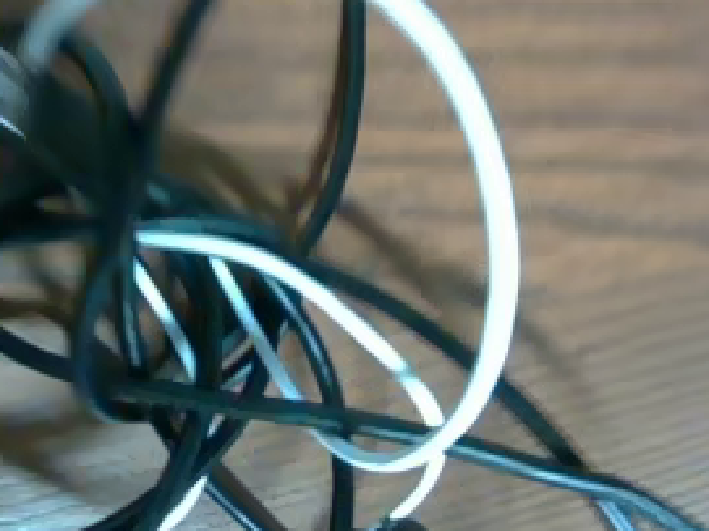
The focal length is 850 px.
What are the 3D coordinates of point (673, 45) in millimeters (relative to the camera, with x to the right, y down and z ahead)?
(86, -61, 259)

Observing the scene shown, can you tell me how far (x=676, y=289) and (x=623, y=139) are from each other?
4.5 centimetres

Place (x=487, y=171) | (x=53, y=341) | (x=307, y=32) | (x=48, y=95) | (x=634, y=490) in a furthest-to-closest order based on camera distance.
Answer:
(x=634, y=490) → (x=487, y=171) → (x=307, y=32) → (x=53, y=341) → (x=48, y=95)

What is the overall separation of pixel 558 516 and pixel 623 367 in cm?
4.4

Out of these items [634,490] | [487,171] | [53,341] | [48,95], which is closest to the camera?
[48,95]

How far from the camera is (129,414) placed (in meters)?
0.170

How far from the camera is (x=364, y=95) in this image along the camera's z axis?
0.210 metres

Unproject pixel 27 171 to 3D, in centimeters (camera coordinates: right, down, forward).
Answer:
(-6.6, -1.9, 16.4)

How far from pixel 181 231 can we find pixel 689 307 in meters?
0.161

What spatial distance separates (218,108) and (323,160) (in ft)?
0.094

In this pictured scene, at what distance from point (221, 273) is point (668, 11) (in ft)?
0.514

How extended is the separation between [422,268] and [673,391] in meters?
0.090

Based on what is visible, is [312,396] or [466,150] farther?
[466,150]

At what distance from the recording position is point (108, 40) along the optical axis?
7.00 inches

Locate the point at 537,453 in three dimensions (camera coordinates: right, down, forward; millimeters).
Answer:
(46, 50, 237)

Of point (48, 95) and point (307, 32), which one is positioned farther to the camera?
point (307, 32)

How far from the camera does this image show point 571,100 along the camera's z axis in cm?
24.1

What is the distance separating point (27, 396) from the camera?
170 mm

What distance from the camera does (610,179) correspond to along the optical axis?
24.8cm

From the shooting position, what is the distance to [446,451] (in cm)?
21.8

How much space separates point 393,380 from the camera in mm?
214

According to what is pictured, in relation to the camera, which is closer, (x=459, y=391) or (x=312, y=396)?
(x=312, y=396)

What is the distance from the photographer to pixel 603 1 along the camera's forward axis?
0.246 metres
